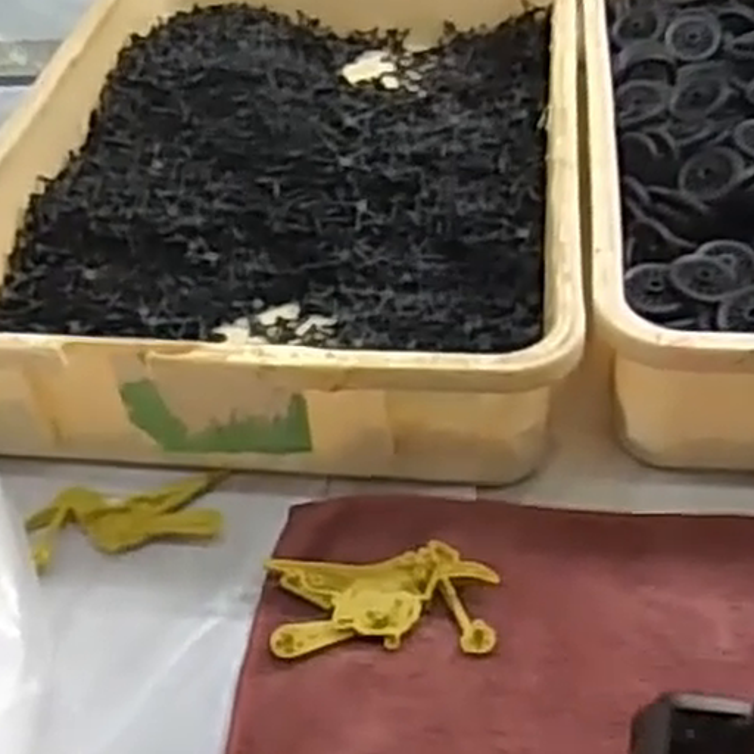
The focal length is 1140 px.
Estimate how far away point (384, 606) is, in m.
0.518
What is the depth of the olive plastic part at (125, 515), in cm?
57.6
